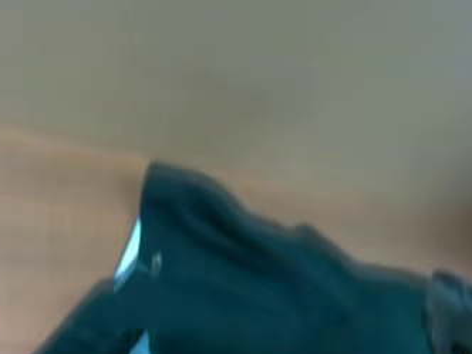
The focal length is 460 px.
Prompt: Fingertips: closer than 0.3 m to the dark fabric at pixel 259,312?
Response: Nope.

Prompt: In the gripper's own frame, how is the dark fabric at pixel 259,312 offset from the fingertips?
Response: 0.054 m right / 0.298 m down / 0.267 m forward.

